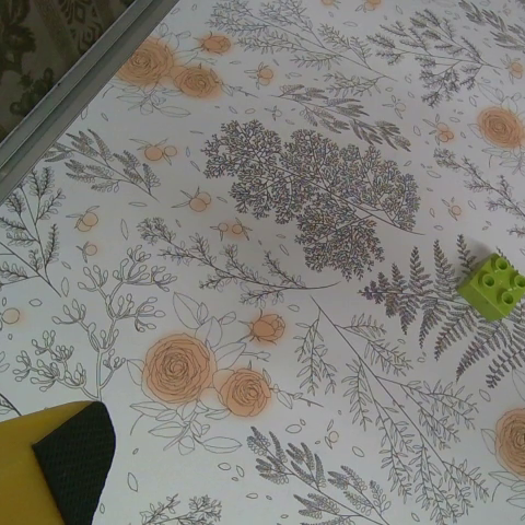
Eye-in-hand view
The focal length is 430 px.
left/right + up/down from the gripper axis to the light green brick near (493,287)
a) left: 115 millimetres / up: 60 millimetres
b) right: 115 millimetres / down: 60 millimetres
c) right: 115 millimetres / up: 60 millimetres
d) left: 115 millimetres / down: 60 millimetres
b
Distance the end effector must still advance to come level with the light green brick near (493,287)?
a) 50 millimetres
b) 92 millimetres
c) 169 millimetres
c
